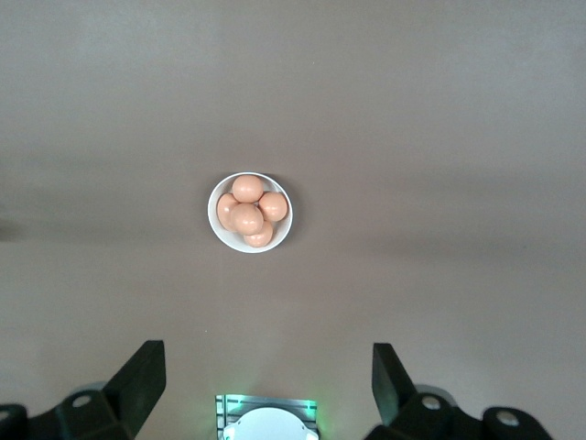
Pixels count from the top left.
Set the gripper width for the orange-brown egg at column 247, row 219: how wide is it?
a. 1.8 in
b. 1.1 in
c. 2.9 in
a
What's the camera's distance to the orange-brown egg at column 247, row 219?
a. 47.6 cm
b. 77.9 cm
a
